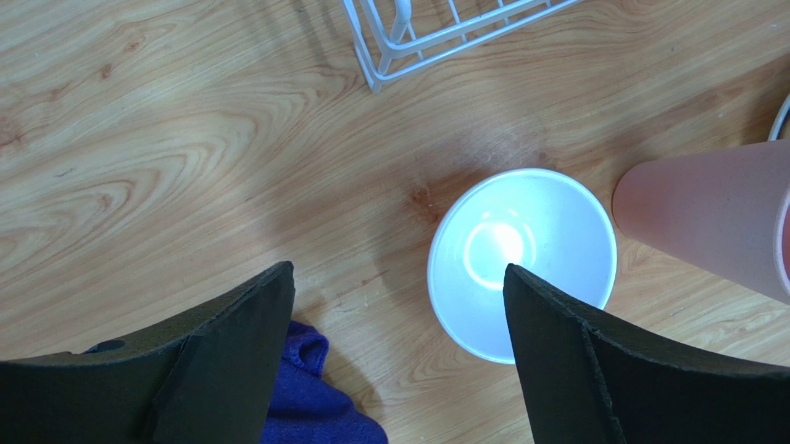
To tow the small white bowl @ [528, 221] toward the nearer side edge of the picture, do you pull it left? No.
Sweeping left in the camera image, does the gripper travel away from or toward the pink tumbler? Away from.
